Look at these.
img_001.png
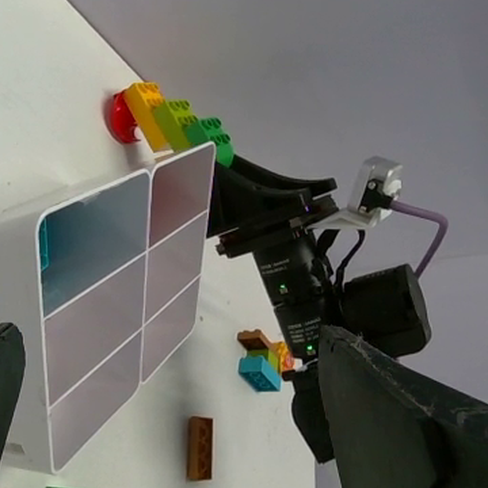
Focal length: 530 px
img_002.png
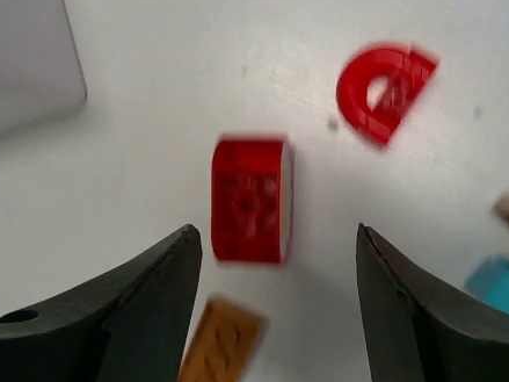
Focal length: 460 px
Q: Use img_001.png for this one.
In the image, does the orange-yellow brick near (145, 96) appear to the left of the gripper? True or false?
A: True.
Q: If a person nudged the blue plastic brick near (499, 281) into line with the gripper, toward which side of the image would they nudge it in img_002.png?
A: left
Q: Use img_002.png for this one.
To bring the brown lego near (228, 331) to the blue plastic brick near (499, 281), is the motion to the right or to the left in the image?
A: right
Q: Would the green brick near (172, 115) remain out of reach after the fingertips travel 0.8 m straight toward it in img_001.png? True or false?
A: False.
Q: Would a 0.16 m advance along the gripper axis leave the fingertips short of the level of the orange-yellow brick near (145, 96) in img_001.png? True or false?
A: True.
